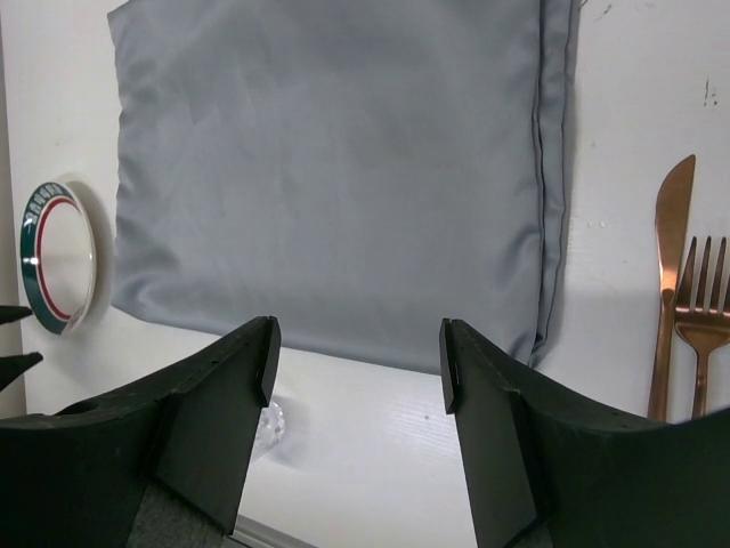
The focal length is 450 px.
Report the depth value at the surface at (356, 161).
Approx. 33.9 cm
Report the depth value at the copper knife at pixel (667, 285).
Approx. 24.1 cm
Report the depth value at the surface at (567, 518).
Approx. 6.1 cm
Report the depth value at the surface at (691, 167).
Approx. 23.3 cm
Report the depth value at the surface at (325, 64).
Approx. 34.9 cm
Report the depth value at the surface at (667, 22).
Approx. 23.5 cm
